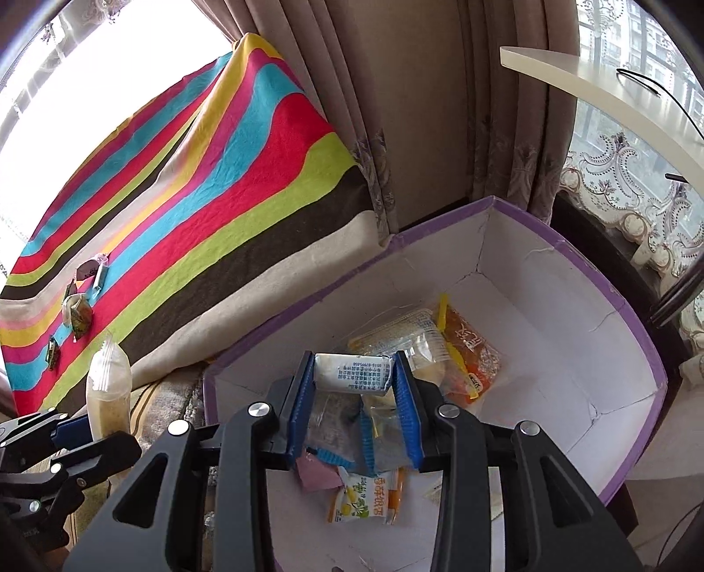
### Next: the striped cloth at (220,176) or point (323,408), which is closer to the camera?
Point (323,408)

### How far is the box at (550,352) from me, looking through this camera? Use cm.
23.2 cm

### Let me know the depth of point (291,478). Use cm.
20.6 cm

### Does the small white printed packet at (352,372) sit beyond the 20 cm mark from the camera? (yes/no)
No

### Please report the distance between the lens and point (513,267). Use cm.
24.5 cm

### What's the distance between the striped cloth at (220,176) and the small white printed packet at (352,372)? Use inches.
12.0 in

